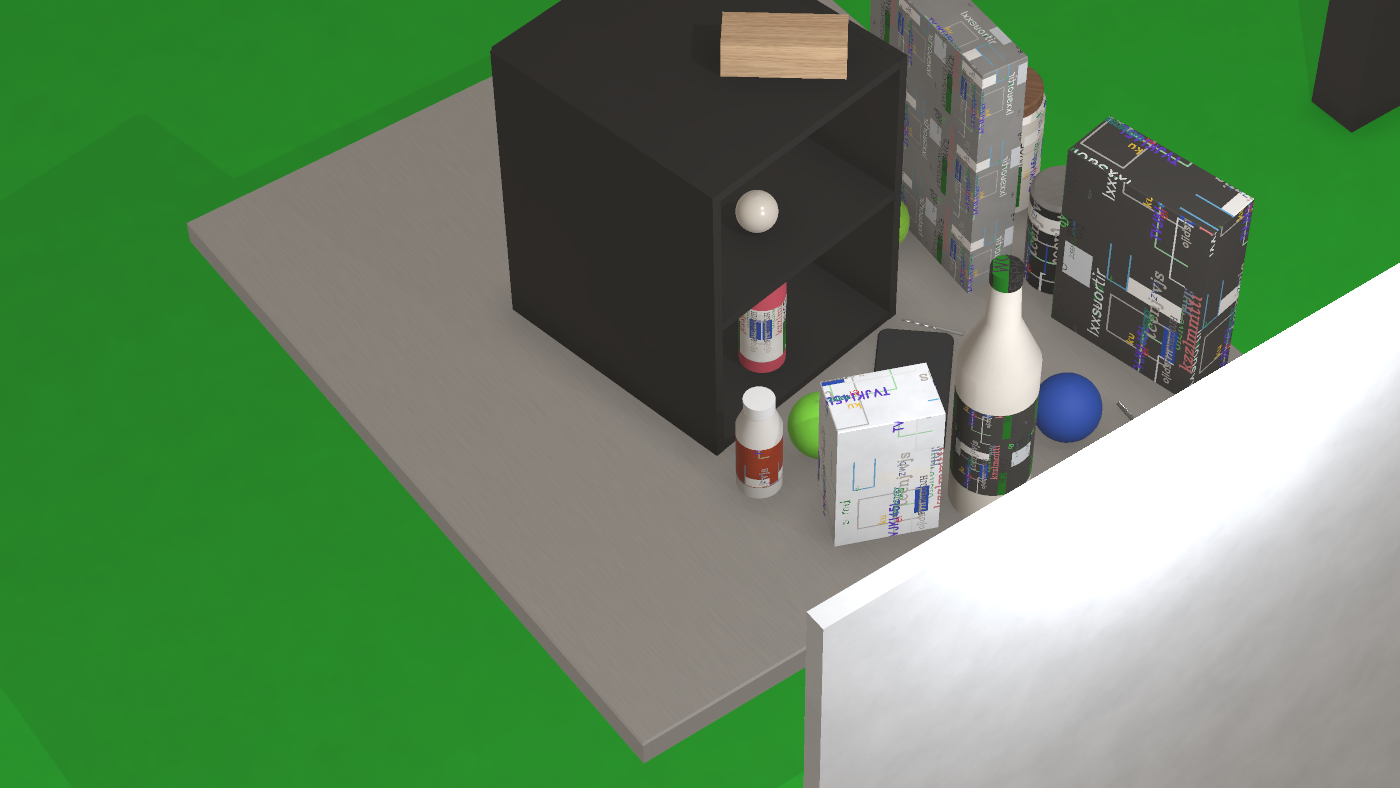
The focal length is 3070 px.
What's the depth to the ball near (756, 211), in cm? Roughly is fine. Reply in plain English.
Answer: About 284 cm.
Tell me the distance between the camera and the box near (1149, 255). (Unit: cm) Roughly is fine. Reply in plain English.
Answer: It's roughly 286 cm from the lens.
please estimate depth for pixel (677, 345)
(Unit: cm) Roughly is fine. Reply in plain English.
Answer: Close to 285 cm.
